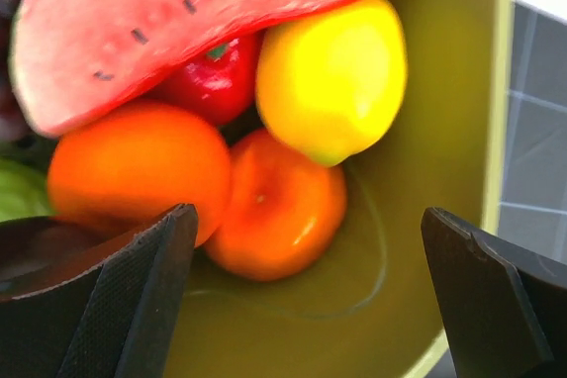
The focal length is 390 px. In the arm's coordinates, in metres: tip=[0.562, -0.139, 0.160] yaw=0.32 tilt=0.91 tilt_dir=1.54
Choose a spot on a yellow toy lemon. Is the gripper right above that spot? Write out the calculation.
Yellow toy lemon: at (332, 65)
Where the gripper would land: (272, 199)
Gap right in the image ≈ 0.011 m
Gap up in the image ≈ 0.058 m
Image right, in the arm's axes = (cos(yaw), sin(yaw)) = (cos(0.32), sin(0.32)) = (0.949, 0.315)
Image up, in the arm's axes = (-sin(yaw), cos(yaw)) = (-0.315, 0.949)
Move = gap right × image right + gap up × image up = 0.011 × (0.949, 0.315) + 0.058 × (-0.315, 0.949) = (-0.008, 0.059) m
Goal = tip + move = (0.562, -0.139) + (-0.008, 0.059) = (0.554, -0.080) m
Distance to move = √((-0.008)² + 0.059²) = 0.060 m
Lined up (within 0.02 m)? 0.060 ≥ 0.02, so no
